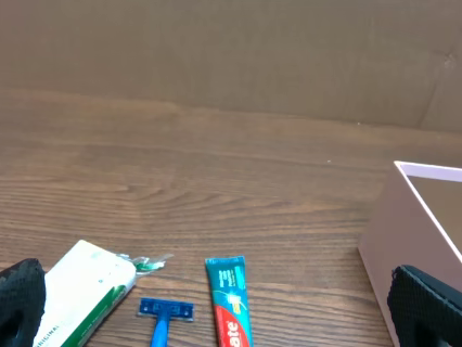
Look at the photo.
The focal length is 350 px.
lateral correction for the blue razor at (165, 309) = left
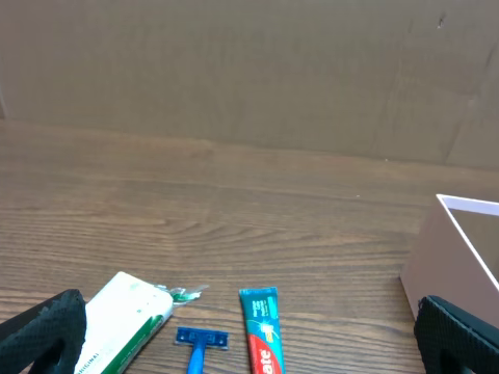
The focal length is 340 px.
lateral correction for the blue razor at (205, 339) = left
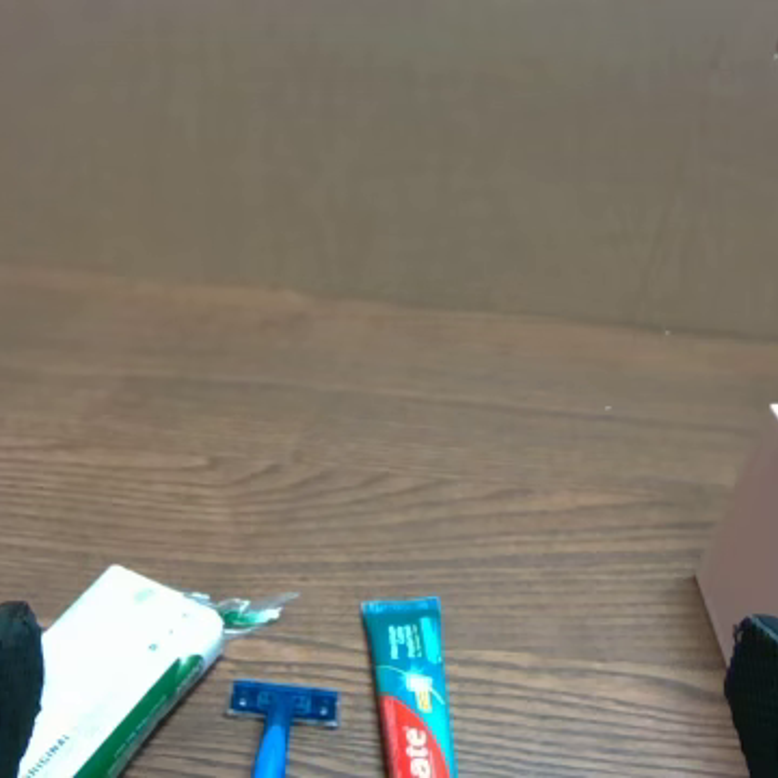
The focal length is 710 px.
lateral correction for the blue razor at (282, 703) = left
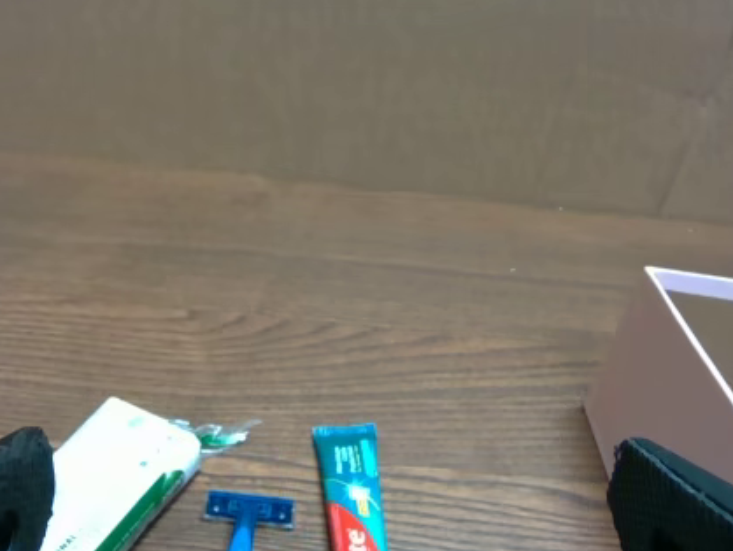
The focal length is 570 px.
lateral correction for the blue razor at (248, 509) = left
